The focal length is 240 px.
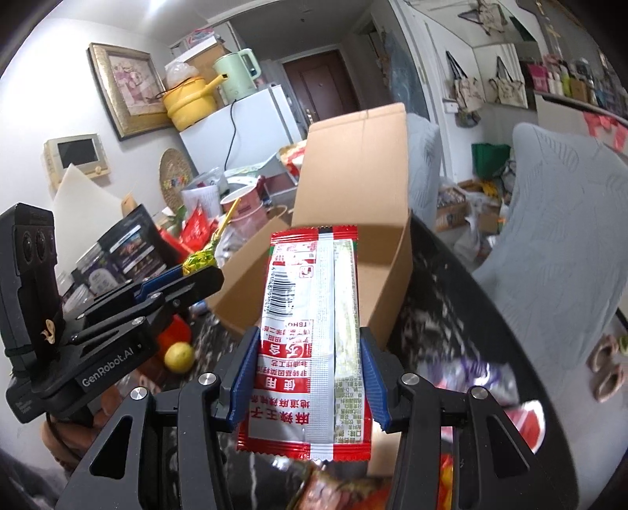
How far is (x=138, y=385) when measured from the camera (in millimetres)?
282

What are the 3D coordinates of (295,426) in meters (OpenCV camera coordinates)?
(-0.006, 0.067, 0.087)

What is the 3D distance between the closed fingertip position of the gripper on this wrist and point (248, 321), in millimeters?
297

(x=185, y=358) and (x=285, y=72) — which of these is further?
(x=285, y=72)

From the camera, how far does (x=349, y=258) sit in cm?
13.6

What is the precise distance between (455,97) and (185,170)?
1.90m

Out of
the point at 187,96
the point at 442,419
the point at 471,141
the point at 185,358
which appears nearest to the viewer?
the point at 442,419

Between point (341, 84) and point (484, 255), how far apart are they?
323.4 cm

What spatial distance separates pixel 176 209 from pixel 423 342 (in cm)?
72.6

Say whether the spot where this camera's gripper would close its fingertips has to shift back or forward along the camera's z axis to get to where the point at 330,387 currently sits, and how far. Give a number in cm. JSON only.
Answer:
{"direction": "back", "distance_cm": 3.6}

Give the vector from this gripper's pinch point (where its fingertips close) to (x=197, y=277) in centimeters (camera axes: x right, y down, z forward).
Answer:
(-7.1, -3.0, 1.1)

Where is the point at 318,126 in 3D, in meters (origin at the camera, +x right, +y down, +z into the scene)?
(0.021, -0.315, 0.470)

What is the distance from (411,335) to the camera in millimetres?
297

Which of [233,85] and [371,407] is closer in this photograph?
[371,407]

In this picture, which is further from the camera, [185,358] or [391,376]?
[185,358]

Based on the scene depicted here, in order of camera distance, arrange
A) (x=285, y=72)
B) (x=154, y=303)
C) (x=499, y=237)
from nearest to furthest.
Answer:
(x=154, y=303) → (x=499, y=237) → (x=285, y=72)

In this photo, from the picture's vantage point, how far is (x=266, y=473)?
205 mm

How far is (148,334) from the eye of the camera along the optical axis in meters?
0.09

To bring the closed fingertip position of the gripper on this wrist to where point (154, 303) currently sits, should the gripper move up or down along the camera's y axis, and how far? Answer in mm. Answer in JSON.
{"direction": "up", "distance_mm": 18}

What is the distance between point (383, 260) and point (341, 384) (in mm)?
344

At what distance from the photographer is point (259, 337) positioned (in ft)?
0.36

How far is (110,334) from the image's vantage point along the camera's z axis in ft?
0.28

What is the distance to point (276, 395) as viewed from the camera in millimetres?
94

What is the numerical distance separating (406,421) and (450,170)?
215.8 centimetres

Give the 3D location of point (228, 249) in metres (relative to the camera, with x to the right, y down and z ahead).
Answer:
(-0.160, -0.036, 0.459)

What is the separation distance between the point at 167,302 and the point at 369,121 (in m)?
0.46

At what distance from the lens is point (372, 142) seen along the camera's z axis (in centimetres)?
38.8
